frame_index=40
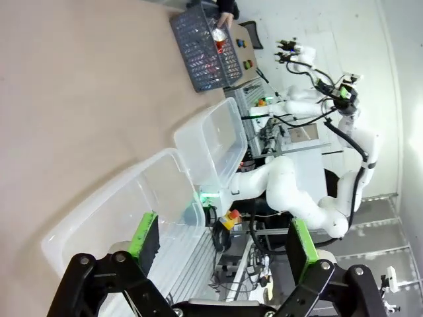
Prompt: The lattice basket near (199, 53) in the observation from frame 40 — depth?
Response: 28.1 in

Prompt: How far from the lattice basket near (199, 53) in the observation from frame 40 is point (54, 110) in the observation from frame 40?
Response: 20.1 in

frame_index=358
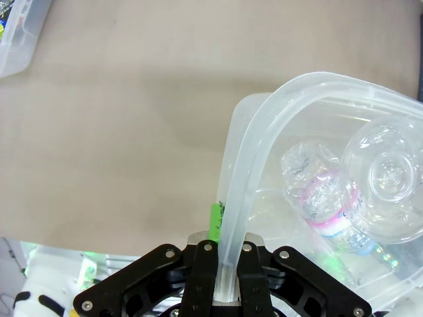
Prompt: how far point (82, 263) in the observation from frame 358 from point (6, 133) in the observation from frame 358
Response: 13.3 in

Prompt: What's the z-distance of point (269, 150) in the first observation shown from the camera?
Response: 90.5 in

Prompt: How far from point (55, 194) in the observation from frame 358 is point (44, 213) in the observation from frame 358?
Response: 1.8 in

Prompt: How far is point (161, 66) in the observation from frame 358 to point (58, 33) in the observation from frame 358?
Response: 5.8 in

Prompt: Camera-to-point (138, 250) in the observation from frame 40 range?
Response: 4.0 in

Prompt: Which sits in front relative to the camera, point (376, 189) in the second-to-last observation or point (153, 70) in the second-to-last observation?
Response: point (153, 70) in the second-to-last observation

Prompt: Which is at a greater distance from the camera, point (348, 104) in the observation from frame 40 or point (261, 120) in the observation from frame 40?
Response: point (261, 120) in the observation from frame 40

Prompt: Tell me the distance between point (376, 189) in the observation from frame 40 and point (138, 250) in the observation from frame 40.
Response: 166.1 in

